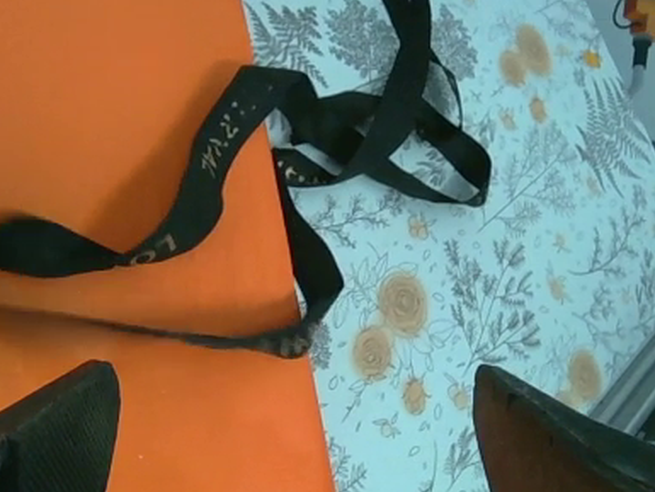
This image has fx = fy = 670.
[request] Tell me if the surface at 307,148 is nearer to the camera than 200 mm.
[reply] No.
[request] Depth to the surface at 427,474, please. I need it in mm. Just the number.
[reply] 380
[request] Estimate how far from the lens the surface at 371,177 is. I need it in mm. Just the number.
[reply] 410
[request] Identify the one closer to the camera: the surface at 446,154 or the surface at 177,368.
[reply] surface at 177,368
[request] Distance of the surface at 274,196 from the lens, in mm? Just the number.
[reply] 317
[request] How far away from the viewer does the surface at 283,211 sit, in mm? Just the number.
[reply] 332
